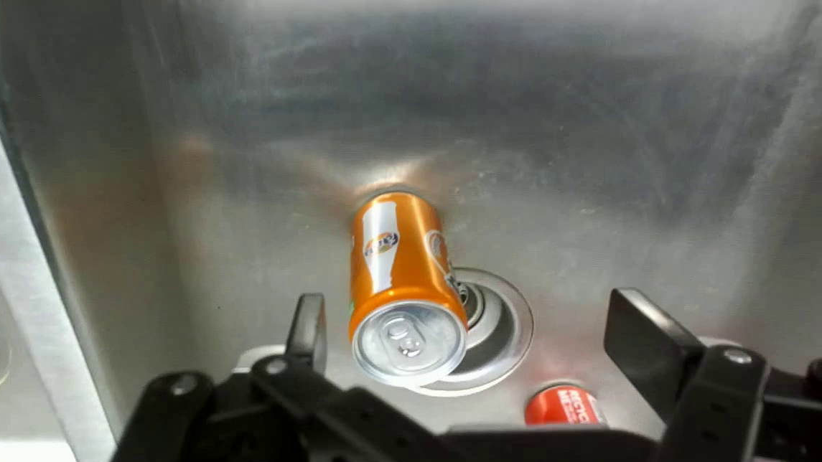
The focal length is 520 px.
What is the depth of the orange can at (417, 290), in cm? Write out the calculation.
Physical span ≈ 5.4 cm
Endpoints: (351, 288), (459, 292)
Span in the image = √((459 − 351)² + (292 − 288)²) = 108 px
Distance from the camera = focal length × physical span / span in the image = 520 × 5.4 / 108 = 26.0 cm
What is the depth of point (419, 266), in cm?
25.0
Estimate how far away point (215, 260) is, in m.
0.328
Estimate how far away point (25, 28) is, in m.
0.173
